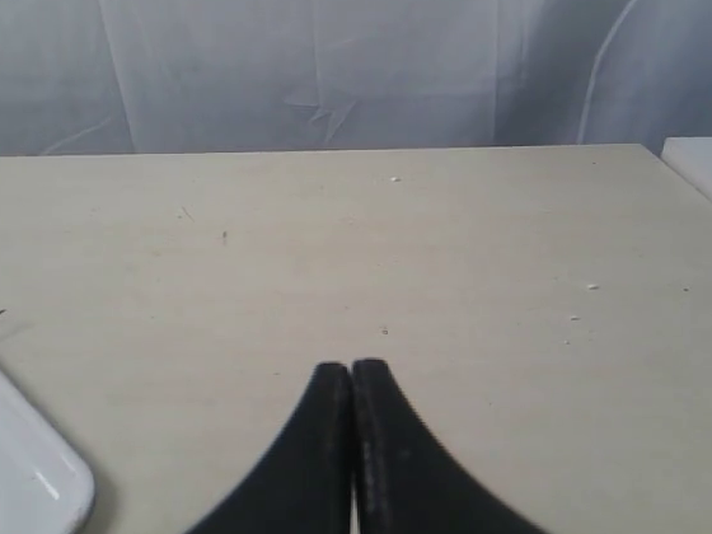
Question: Is point [237, 432] farther from the camera than point [92, 92]?
Answer: No

Question: Work out which of point [499, 455] and point [24, 52] is closer to the camera.
Answer: point [499, 455]

Question: Point [406, 45]: less than 40 inches from camera?
Answer: Yes

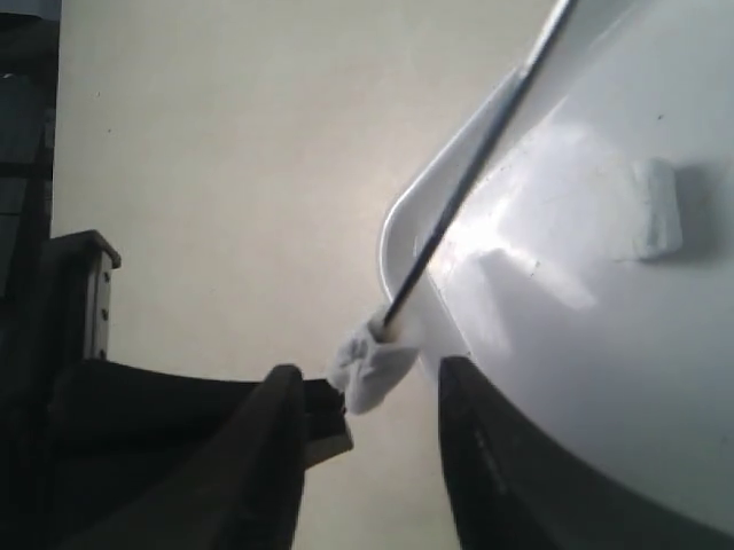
Question: Is the metal skewer located at [468, 175] farther from the camera than the tray located at [598, 345]?
Answer: Yes

Question: Work out which of point [565, 242] and point [437, 362] is closer to the camera.
Answer: point [565, 242]

Question: Point [422, 386]: less than 4 inches from camera?
Answer: No

